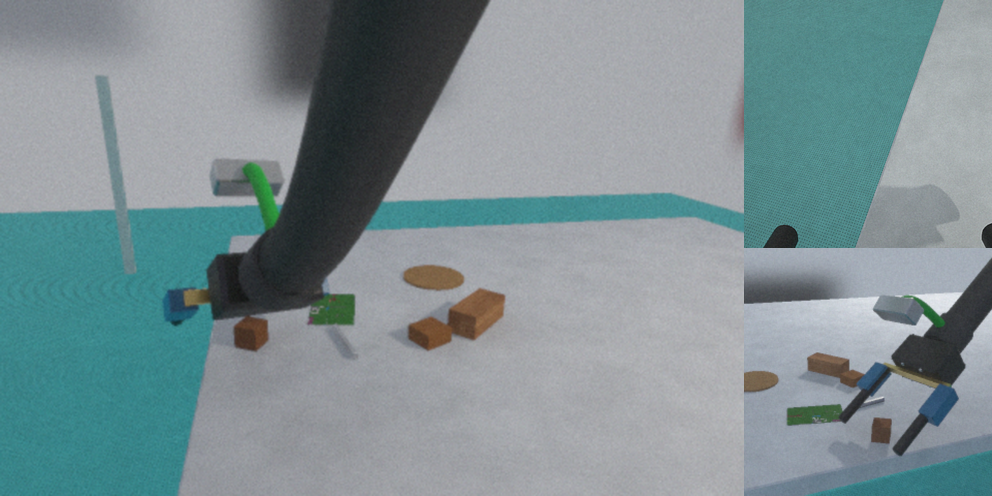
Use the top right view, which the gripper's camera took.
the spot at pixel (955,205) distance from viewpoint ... 167 mm
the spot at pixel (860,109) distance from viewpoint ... 1557 mm
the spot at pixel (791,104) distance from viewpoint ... 1676 mm
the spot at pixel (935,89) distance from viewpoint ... 241 mm
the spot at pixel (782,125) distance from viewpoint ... 1565 mm
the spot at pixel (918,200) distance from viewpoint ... 173 mm
